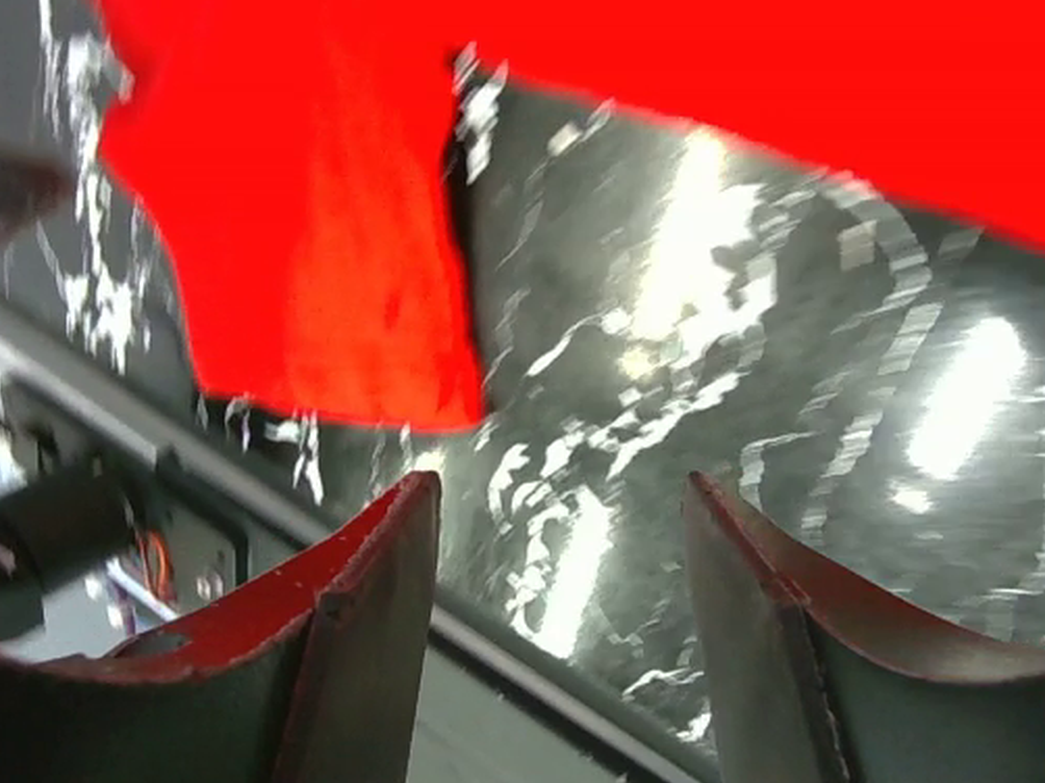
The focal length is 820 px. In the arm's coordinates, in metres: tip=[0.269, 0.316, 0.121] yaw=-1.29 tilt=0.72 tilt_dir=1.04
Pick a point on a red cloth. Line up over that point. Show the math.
Red cloth: at (1002, 51)
Going straight down, the gripper lands at: (755, 332)
Offset right in the picture ≈ 0.053 m
Offset up in the picture ≈ 0.075 m
Picture right, in the arm's axes = (cos(yaw), sin(yaw)) = (cos(-1.29), sin(-1.29)) = (0.277, -0.961)
Picture up, in the arm's axes = (-sin(yaw), cos(yaw)) = (0.961, 0.277)
Move = offset right × picture right + offset up × picture up = 0.053 × (0.277, -0.961) + 0.075 × (0.961, 0.277) = (0.087, -0.030) m
Goal = tip + move = (0.269, 0.316) + (0.087, -0.030) = (0.356, 0.286) m
Length of the move = √(0.087² + (-0.030)²) = 0.092 m
Already lined up (within 0.02 m)? 0.092 ≥ 0.02, so no
